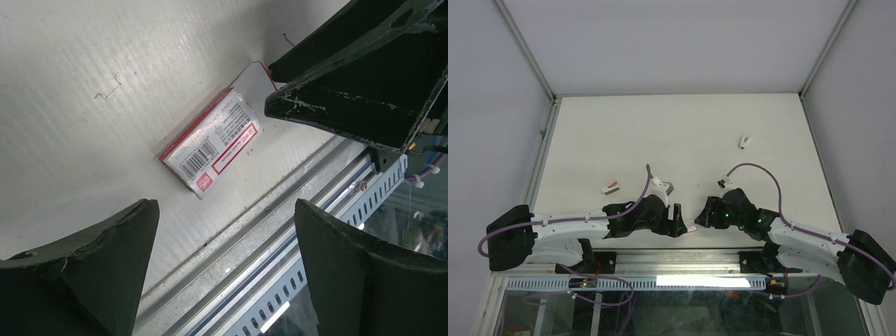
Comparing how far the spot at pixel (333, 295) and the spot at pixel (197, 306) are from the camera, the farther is the spot at pixel (197, 306).
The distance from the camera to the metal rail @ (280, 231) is 0.257 metres.
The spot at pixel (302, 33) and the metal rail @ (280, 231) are 0.171 metres apart.
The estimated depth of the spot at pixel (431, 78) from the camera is 0.124 metres.
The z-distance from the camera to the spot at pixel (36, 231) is 0.147 metres.
